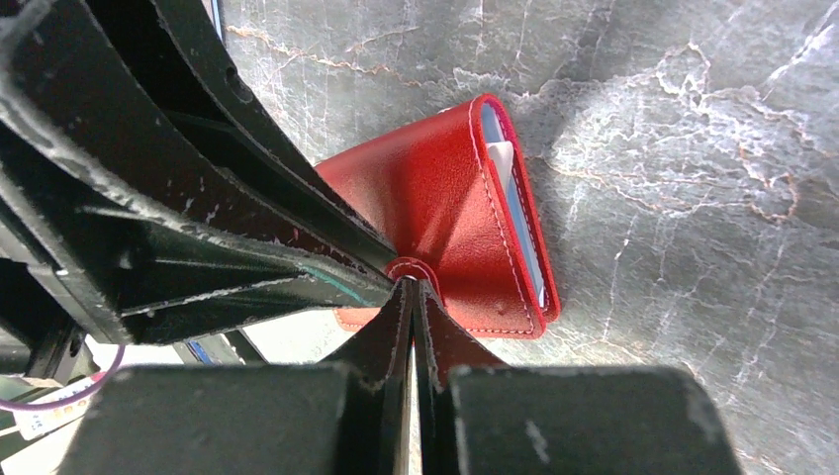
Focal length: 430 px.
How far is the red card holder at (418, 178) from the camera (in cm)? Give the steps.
True span ≈ 7.5 cm
Edge pixels: (405, 126), (490, 337)
Apparent span = sqrt((490 - 405)^2 + (337 - 126)^2) = 227 px
Distance from the camera = focal length * true span / apparent span = 430 * 7.5 / 227 = 14.2 cm
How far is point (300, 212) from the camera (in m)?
0.118
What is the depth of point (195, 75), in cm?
8.9
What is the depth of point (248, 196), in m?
0.100
